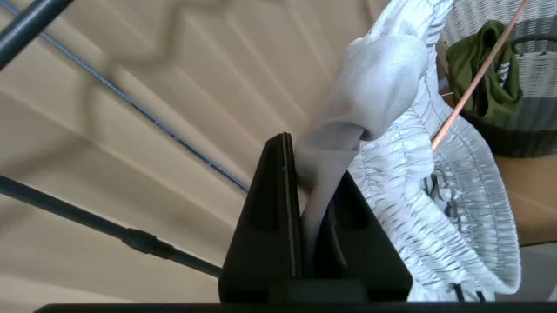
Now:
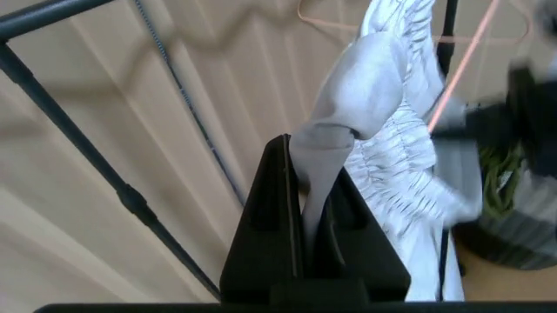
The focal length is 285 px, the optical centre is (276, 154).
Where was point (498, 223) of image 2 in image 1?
[514, 119]
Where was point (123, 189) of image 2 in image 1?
[125, 234]
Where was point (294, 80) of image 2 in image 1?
[255, 58]
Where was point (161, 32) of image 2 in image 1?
[97, 66]
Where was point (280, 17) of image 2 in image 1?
[213, 3]
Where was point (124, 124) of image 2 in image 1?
[107, 170]
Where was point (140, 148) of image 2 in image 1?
[133, 186]
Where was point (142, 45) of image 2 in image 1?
[83, 87]
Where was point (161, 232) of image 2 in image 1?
[183, 260]
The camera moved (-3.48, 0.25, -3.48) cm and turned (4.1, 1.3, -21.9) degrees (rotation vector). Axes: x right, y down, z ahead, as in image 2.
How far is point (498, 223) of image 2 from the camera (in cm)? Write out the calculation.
In image 1: (514, 119)
Lens distortion: small
With the camera's turn undone = (514, 119) rotated by (-4.1, -1.3, 21.9) degrees = (497, 228)
Shift in y = 228 - 223 = 5 px, too small to triangulate
Depth by eye ~ 89.8 cm
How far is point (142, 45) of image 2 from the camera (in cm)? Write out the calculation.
In image 1: (83, 87)
Lens distortion: small
With the camera's turn undone = (83, 87) rotated by (-4.1, -1.3, 21.9) degrees = (113, 40)
Shift in x = 113 - 142 = -29 px
Pixels from centre = 113 - 276 = -163 px
Depth = (focal length * move right - pixels from centre * move ahead) / shift = (285 * (-3.48) - (-163) * (-3.48)) / (-29) = (-991.8 - 567.24) / (-29) = -1559.04 / (-29) = 53.8 cm
